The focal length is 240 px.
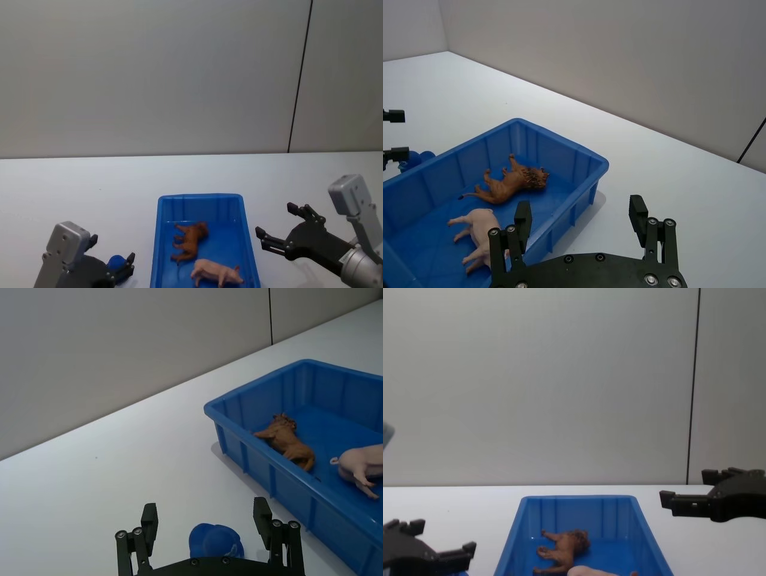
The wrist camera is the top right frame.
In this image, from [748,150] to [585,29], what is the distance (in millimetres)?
421

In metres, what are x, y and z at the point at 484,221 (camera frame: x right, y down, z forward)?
(-0.102, 0.089, 0.271)

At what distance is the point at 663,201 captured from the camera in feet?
1.20

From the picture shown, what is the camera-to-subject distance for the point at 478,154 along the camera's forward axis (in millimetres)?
342

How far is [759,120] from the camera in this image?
41.8 centimetres

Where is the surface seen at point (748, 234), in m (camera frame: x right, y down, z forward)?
(0.247, 0.127, 0.329)

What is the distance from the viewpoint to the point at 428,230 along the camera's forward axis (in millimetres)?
289

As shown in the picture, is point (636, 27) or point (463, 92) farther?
point (463, 92)

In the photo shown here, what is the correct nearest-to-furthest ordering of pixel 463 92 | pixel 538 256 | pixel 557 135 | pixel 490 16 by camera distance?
1. pixel 538 256
2. pixel 557 135
3. pixel 463 92
4. pixel 490 16

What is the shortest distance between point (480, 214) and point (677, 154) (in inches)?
14.83

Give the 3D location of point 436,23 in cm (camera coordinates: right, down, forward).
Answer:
(-45.9, -40.4, 78.2)

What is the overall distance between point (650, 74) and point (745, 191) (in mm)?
281

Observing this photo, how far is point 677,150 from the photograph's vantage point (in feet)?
1.57

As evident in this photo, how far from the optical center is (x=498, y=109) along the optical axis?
0.56 meters

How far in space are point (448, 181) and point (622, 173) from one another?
0.887 feet

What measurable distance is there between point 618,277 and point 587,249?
202mm

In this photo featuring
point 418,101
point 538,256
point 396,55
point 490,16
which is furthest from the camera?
point 396,55

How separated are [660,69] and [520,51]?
39.8cm

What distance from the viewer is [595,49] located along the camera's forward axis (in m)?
0.54

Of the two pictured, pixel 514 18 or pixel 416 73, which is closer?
pixel 514 18

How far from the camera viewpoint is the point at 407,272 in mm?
187

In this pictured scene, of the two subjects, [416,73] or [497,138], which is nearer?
[497,138]

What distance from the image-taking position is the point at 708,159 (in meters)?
0.47
